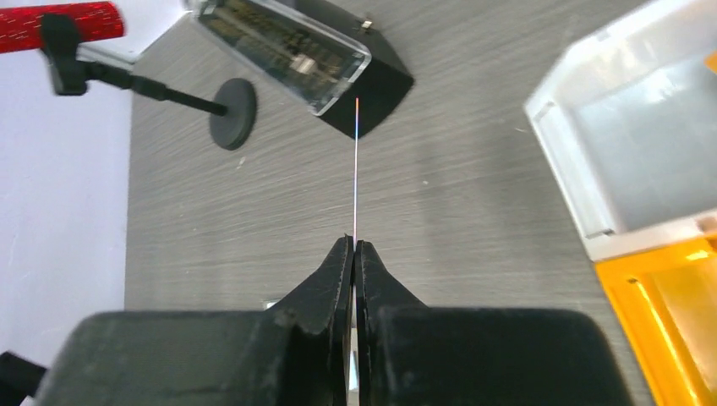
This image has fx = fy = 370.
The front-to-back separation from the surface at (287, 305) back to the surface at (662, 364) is 12.7 cm.
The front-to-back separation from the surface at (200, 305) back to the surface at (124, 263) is 20.5 cm.
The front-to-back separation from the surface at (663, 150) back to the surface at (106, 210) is 57.5 cm.
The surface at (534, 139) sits 29.5 cm from the camera.
